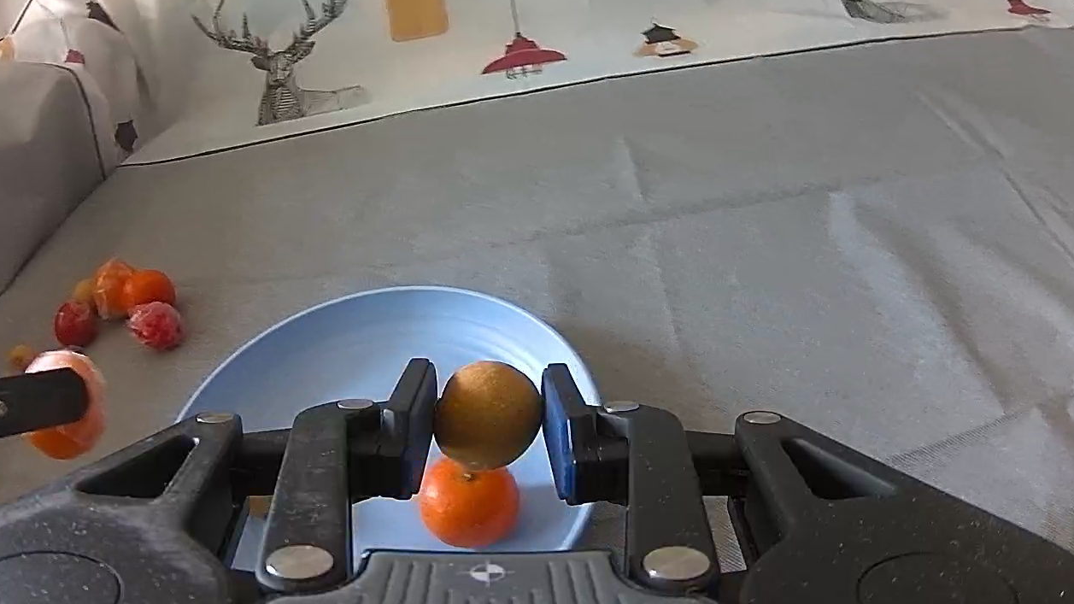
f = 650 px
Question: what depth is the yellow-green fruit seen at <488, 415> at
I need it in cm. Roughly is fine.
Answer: The camera is 12 cm from the yellow-green fruit seen at <488, 415>.

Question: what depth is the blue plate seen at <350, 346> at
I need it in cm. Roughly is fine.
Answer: The camera is 32 cm from the blue plate seen at <350, 346>.

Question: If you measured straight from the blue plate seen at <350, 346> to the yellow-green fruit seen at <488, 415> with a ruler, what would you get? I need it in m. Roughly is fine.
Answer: Somewhere around 0.21 m.

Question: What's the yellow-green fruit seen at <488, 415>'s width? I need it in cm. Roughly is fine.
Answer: It measures about 2 cm.

